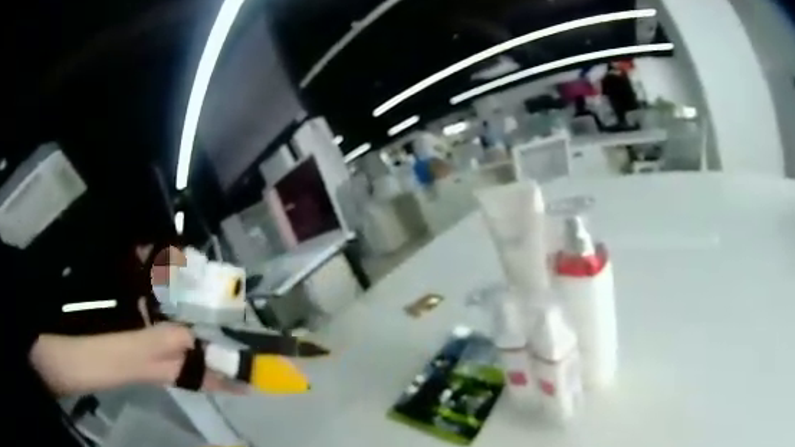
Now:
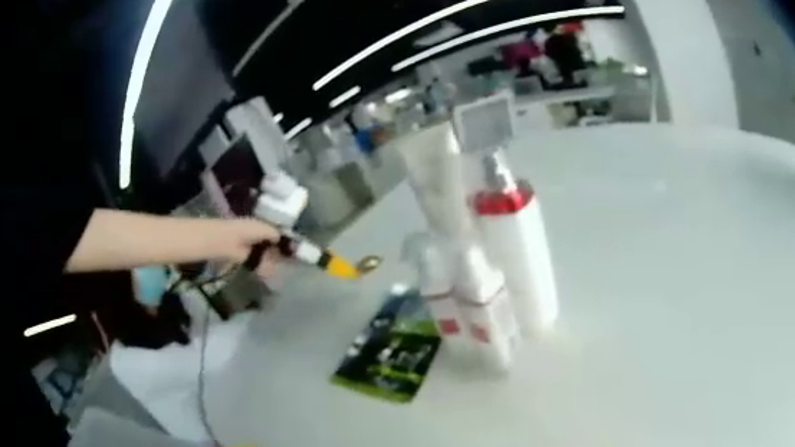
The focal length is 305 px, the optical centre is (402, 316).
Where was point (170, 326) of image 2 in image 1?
hidden
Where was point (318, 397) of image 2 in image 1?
[373, 431]
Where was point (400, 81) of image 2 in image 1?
[458, 113]
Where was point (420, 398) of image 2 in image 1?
[480, 442]
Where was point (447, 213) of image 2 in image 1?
[526, 269]
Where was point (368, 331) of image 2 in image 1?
[429, 370]
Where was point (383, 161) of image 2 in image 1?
[440, 195]
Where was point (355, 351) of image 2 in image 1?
[415, 389]
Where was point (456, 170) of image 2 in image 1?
[539, 229]
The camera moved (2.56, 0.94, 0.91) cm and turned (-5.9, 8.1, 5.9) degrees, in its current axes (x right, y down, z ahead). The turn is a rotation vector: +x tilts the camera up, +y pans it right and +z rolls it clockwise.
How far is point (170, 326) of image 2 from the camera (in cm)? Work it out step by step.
In image 1: hidden, so can't triangulate
Estimated depth ≈ 53.2 cm
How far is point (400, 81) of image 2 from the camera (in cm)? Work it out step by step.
In image 1: (458, 113)
Lens distortion: too large to triangulate
Estimated depth ≈ 335.1 cm
